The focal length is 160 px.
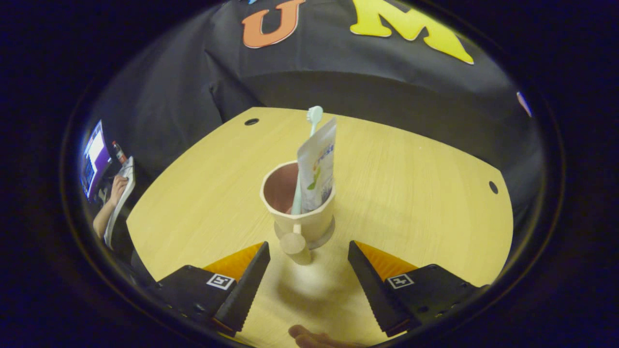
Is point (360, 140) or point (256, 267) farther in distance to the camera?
point (360, 140)

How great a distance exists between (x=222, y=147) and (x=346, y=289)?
530 millimetres

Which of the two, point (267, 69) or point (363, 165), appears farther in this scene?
point (267, 69)

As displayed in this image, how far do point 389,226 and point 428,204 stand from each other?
0.111 meters

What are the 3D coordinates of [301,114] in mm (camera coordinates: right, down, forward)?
(-34, -257, 508)

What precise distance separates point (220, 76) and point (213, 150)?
0.450m

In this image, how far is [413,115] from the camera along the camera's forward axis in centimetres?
32.9

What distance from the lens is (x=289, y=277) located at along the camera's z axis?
0.181m

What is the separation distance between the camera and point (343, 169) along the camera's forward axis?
32.0cm

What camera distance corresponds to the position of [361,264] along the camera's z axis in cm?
10.3

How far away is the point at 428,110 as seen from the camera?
0.284 meters

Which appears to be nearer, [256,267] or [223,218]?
[256,267]

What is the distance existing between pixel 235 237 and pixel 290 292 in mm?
145

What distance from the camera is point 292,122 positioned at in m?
0.479

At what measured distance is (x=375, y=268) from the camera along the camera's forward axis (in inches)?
3.40

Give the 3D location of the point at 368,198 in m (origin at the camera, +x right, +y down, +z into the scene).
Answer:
(0.105, 0.043, 0.268)

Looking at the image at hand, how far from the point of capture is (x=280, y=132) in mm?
445

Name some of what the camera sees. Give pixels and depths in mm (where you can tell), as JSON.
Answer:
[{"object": "toothbrush", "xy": [315, 115], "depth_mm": 136}, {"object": "toothpaste", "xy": [317, 172]}, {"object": "cup", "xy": [304, 212]}, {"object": "coaster", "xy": [328, 232]}, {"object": "screen", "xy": [94, 155]}]
